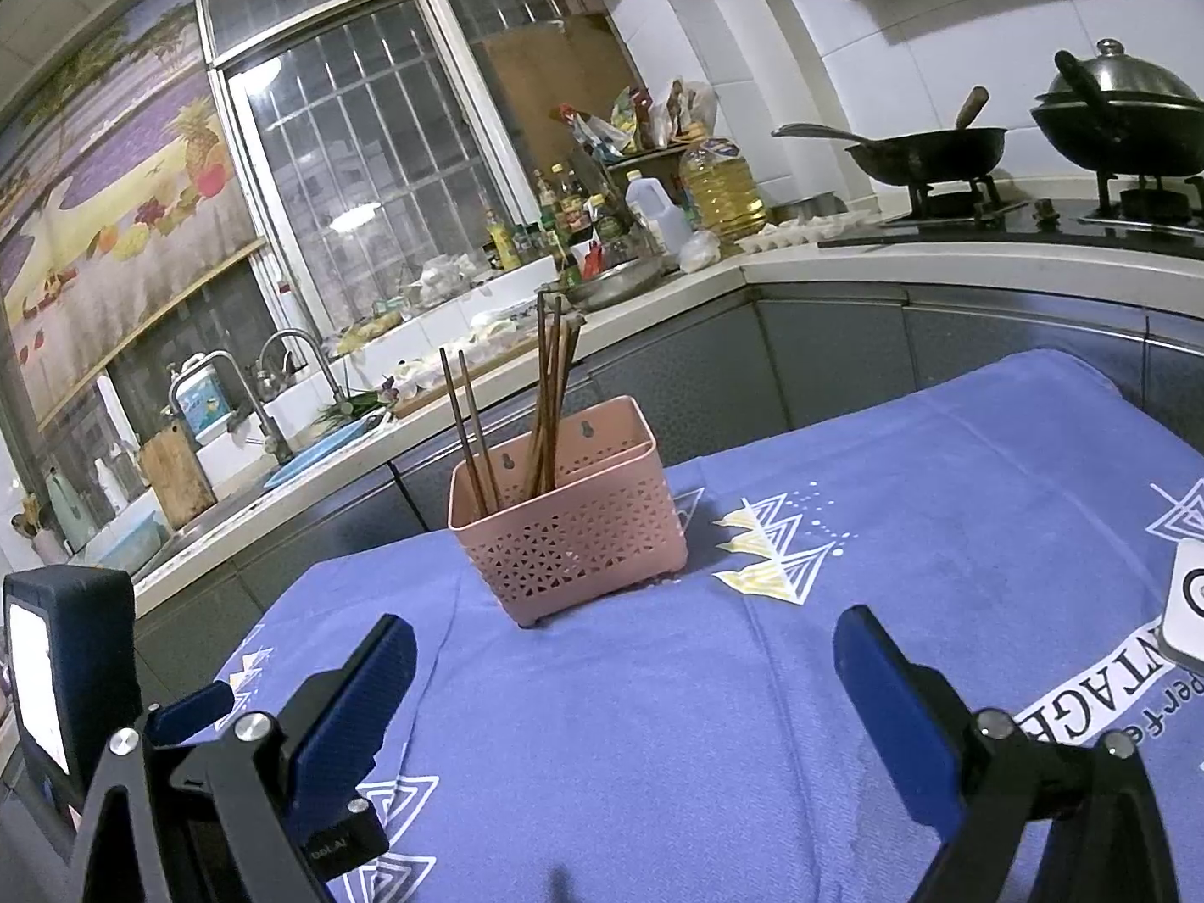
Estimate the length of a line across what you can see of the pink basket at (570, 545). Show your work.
Physical span ≈ 15.3 cm
Edges: (465, 550), (664, 477)
Apparent span = √((664 − 465)² + (550 − 477)²) = 212 px
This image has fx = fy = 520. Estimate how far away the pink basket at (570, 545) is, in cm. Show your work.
Distance = focal length × physical span / apparent span = 520 × 15.3 / 212 = 37.5 cm
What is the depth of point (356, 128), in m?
1.200
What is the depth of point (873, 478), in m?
0.403
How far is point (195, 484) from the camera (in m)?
1.058
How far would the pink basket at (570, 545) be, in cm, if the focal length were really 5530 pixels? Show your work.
Distance = focal length × physical span / apparent span = 5530 × 15.3 / 212 = 399.1 cm
